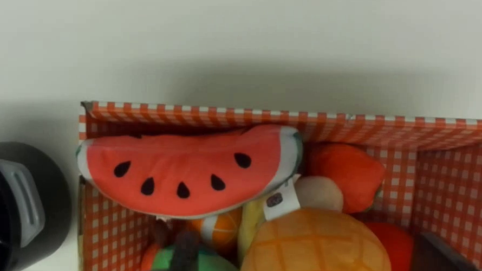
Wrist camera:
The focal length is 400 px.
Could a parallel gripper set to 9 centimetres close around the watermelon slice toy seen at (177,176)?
Yes
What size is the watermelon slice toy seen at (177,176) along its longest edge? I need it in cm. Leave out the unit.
12.5
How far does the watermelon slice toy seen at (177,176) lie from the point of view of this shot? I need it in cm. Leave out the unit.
24.3
